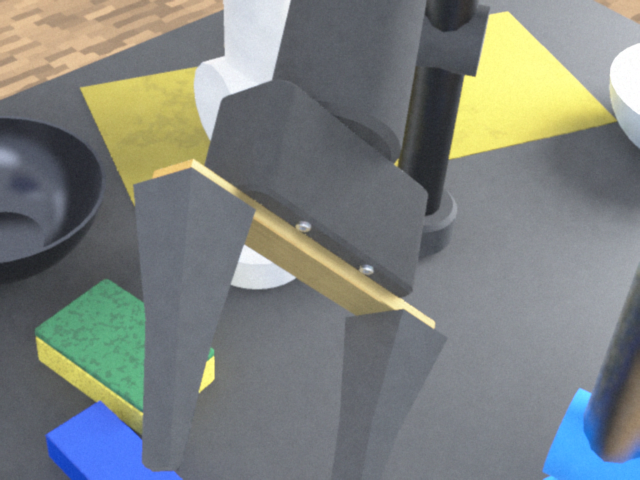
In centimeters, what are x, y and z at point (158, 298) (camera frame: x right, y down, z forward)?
(-4.8, 1.7, 32.8)

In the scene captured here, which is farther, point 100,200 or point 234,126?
point 100,200

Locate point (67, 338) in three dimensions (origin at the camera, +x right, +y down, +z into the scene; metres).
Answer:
(-0.178, 0.069, 0.775)

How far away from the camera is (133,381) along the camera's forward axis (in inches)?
29.58

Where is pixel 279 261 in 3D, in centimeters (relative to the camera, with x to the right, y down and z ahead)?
(-1.4, 0.7, 37.7)

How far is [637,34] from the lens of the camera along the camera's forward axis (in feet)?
3.922

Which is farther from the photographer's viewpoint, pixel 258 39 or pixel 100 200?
pixel 100 200

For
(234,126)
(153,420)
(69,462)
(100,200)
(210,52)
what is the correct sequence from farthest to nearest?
(210,52), (100,200), (69,462), (234,126), (153,420)

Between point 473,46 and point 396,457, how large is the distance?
0.956 feet

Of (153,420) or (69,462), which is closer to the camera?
(153,420)

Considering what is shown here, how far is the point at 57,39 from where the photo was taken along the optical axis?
279.5cm

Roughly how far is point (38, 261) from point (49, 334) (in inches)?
2.31

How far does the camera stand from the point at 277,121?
0.356 metres

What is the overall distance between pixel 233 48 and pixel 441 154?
0.196 meters

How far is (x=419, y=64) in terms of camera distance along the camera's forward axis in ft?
2.625

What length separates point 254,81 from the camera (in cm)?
75.8

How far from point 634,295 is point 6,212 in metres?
0.551

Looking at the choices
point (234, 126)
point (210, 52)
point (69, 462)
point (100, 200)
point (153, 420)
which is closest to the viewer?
point (153, 420)

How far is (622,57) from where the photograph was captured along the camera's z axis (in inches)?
41.04

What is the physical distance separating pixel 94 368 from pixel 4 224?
0.201 metres

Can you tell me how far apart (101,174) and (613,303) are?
0.420 metres

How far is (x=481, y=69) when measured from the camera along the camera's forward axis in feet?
3.678

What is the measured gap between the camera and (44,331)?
0.779 meters
